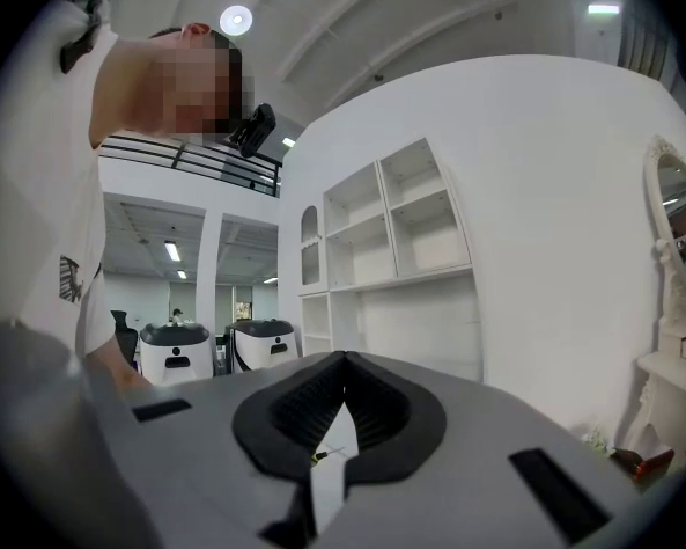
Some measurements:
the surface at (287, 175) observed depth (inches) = 91
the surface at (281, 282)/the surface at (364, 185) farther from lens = surface at (281, 282)
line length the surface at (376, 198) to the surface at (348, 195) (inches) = 7
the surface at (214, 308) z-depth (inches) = 66
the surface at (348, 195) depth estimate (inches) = 43
